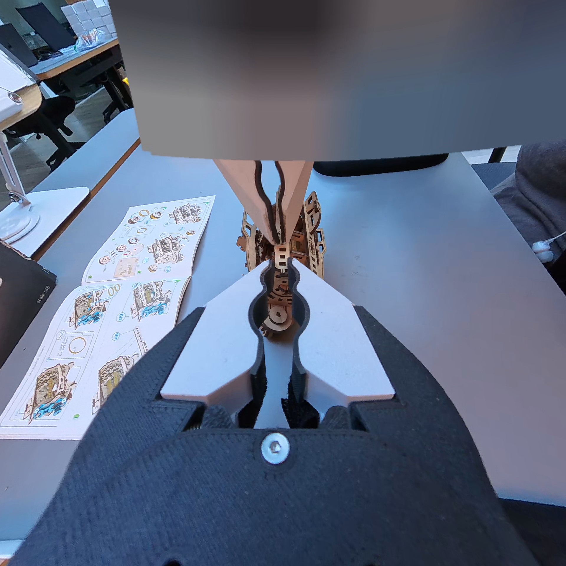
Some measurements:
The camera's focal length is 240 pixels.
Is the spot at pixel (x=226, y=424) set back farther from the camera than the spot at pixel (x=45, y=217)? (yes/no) No.
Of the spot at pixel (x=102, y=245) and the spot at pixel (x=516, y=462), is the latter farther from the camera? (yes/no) No.
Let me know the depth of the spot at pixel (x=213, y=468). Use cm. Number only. 5
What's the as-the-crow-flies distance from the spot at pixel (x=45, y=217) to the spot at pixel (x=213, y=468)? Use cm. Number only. 53
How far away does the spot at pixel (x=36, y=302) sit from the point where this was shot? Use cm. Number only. 27
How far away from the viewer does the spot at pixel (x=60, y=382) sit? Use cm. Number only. 21
